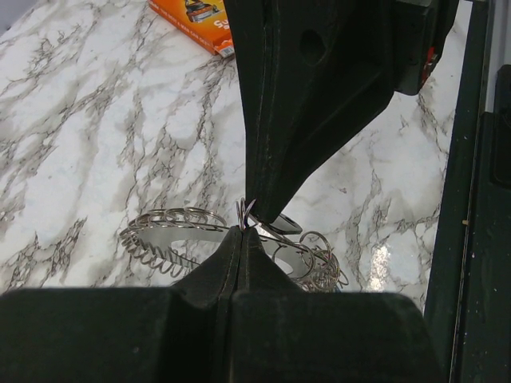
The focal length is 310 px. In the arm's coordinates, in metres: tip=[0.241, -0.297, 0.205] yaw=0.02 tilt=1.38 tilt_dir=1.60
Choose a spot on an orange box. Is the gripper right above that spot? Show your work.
Orange box: at (201, 19)
Going straight down, the gripper lands at: (259, 304)
Gap right in the picture ≈ -0.088 m
Gap up in the picture ≈ 0.413 m
Picture right, in the arm's axes = (cos(yaw), sin(yaw)) = (cos(0.02), sin(0.02)) = (1.000, 0.020)
Picture up, in the arm's axes = (-sin(yaw), cos(yaw)) = (-0.020, 1.000)
Move = gap right × picture right + gap up × picture up = -0.088 × (1.000, 0.020) + 0.413 × (-0.020, 1.000) = (-0.096, 0.411) m
Goal = tip + move = (0.241, -0.297) + (-0.096, 0.411) = (0.145, 0.114) m
Length of the move = √((-0.096)² + 0.411²) = 0.422 m
Lined up (within 0.02 m)? 0.422 ≥ 0.02, so no
